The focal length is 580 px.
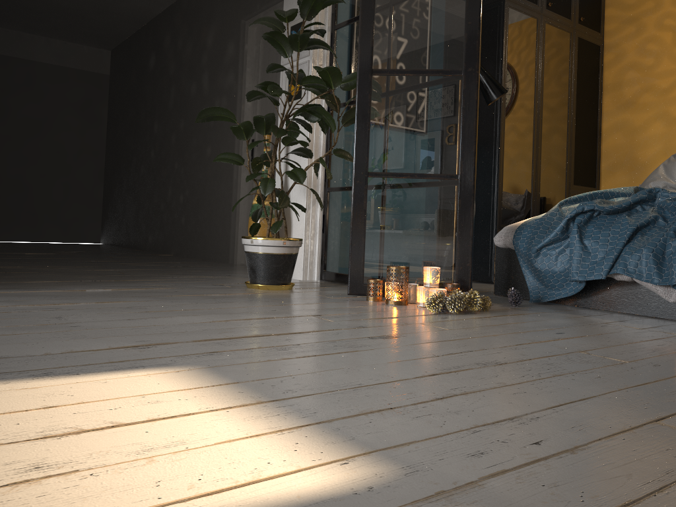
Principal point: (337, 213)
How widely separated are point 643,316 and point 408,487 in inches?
96.5

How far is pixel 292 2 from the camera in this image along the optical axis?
4.33 m

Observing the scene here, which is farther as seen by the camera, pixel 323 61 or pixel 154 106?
pixel 154 106

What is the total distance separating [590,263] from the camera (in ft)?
9.54

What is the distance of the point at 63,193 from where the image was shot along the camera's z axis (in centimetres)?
869

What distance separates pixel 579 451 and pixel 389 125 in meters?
2.33

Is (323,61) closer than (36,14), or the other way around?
(323,61)

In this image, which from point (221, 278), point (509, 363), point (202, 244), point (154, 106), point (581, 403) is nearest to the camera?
point (581, 403)

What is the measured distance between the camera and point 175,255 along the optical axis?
6.44m

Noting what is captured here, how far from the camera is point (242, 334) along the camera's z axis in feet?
6.16

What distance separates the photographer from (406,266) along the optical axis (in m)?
3.09

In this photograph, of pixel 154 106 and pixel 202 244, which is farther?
pixel 154 106

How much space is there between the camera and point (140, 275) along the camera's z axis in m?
3.85

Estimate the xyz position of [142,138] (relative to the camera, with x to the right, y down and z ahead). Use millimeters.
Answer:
(-2568, -988, 7662)

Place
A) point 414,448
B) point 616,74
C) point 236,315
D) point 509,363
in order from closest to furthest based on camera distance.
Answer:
point 414,448 → point 509,363 → point 236,315 → point 616,74

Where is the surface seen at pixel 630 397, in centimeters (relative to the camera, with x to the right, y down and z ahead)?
(66, 42, 132)

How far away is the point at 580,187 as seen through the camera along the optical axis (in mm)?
5068

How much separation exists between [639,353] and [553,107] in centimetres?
335

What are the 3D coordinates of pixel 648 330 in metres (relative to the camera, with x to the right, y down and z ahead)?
(1.27, 0.48, 2.38)

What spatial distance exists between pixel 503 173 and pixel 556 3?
1609mm

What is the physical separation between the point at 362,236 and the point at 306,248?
1.01 m

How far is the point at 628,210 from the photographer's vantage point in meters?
3.02

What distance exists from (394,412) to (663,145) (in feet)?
15.2
